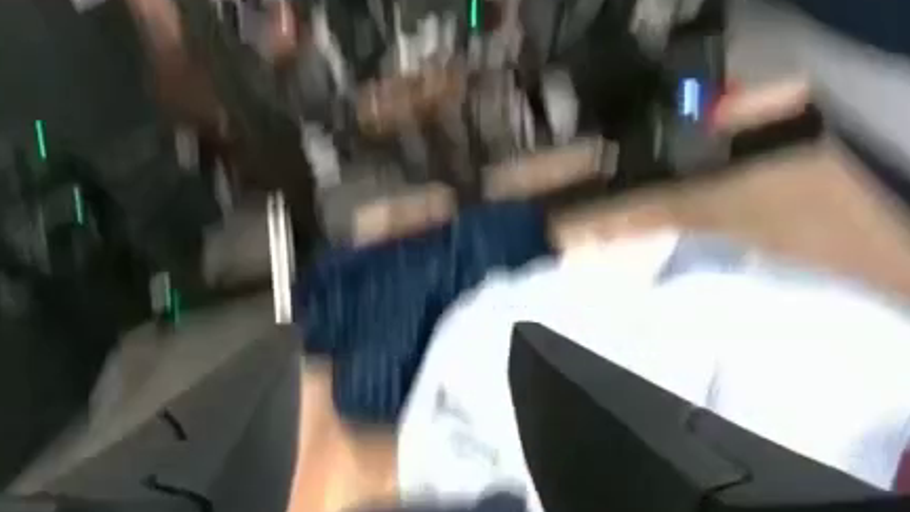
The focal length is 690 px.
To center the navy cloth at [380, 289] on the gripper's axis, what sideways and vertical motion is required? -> 0.9 centimetres right, then 16.9 centimetres down.
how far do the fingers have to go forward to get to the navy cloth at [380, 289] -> 40.9 centimetres.
